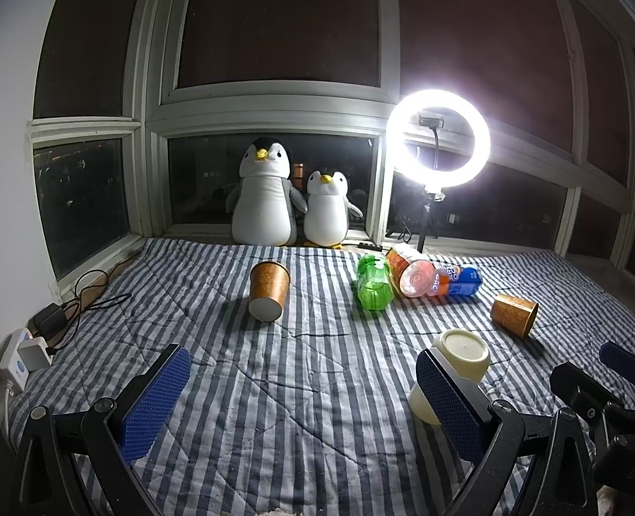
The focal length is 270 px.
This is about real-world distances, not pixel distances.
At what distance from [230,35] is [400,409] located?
38.07 inches

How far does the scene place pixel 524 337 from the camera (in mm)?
405

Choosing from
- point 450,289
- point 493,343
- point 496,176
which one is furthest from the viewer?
point 496,176

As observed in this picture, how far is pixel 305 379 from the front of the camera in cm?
32.9

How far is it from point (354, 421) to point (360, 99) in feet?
2.445

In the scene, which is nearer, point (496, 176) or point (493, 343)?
point (493, 343)

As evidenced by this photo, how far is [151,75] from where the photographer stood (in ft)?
1.924

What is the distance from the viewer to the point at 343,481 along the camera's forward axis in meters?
0.199

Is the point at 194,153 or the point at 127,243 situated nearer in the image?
the point at 127,243

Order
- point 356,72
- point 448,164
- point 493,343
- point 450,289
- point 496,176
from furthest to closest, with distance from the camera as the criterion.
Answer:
point 496,176, point 448,164, point 356,72, point 450,289, point 493,343

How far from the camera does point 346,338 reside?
41.2cm

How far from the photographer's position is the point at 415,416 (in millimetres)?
273

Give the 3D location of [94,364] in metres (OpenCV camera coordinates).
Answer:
(-0.327, 0.156, 0.280)

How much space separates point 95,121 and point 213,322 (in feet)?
1.904

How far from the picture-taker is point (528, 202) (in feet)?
2.749

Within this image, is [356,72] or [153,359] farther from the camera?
[356,72]

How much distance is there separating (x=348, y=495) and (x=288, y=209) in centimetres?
65.4

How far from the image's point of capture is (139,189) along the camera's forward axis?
2.335ft

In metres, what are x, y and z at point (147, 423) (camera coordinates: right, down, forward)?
(-0.057, 0.056, 0.067)

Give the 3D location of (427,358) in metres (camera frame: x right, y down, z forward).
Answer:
(0.047, 0.043, 0.105)

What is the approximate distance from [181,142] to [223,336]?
0.680 m

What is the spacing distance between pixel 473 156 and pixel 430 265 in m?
0.338

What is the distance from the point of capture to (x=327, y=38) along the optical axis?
1.986 feet
